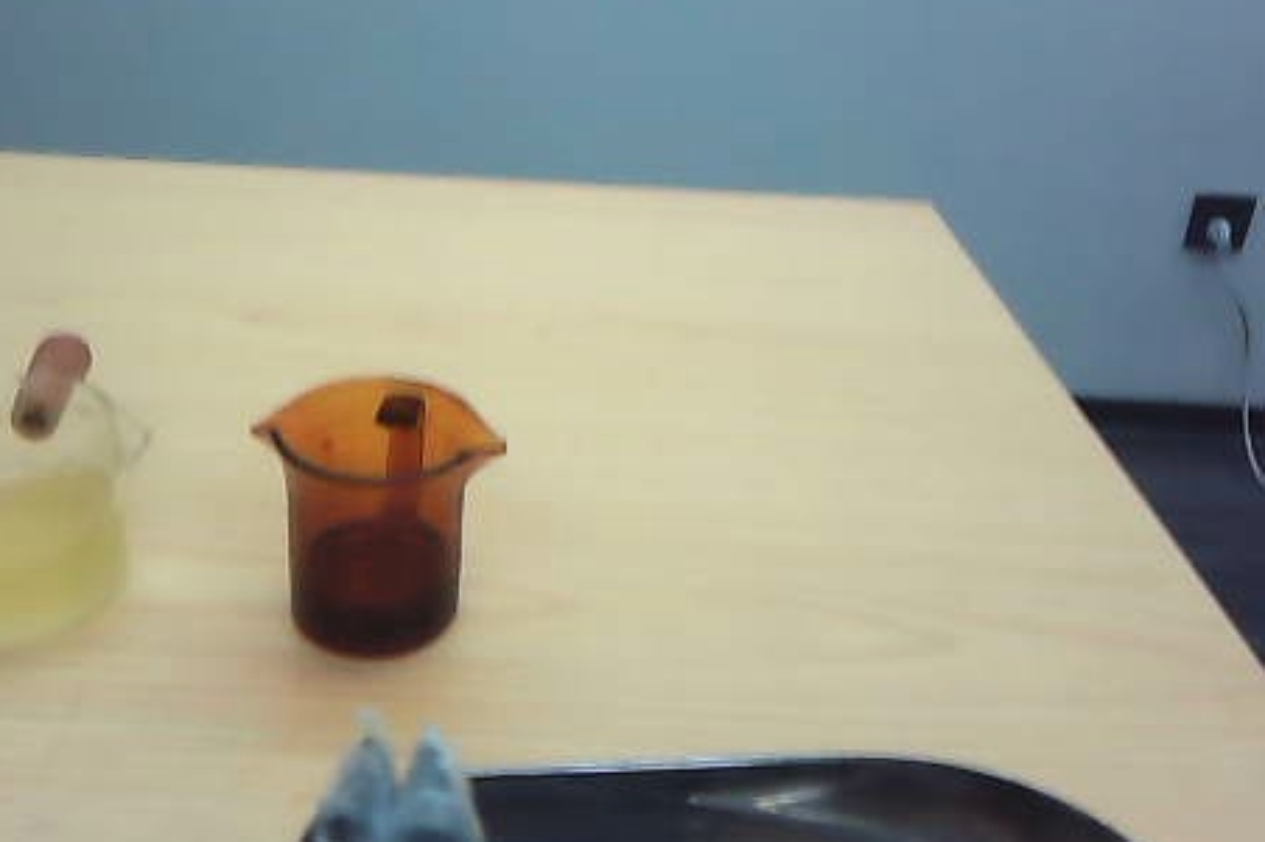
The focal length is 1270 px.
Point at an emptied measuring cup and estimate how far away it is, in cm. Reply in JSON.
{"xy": [379, 451], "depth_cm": 38.6}
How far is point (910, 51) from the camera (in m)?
1.86
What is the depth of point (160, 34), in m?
1.78
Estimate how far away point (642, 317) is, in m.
0.58
